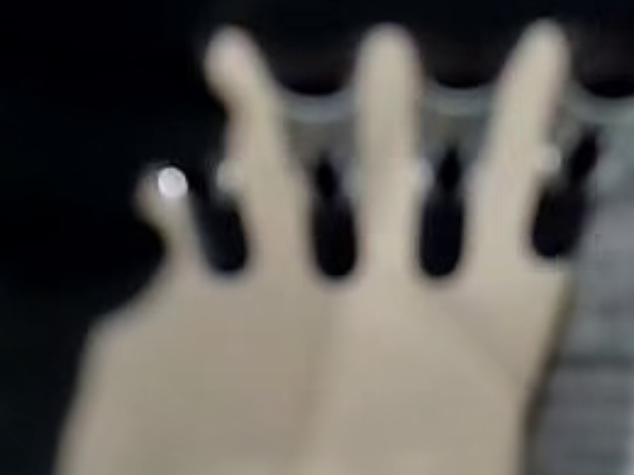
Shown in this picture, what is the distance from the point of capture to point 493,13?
76mm

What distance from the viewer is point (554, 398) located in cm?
49.7

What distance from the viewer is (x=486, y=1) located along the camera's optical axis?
0.245 ft

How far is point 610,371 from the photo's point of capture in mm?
477

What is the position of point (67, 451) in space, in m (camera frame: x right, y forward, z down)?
(-0.025, 0.078, 0.022)

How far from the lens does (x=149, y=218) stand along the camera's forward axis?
74 millimetres

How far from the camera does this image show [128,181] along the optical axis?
0.227 feet

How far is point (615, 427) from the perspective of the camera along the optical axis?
452 millimetres

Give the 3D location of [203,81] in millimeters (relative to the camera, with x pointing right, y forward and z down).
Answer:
(-9, 70, -13)

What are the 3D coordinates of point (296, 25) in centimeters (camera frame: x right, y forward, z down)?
(-0.2, 7.9, -1.9)

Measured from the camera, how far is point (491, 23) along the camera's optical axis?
0.077 metres

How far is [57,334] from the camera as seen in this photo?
2.72 inches
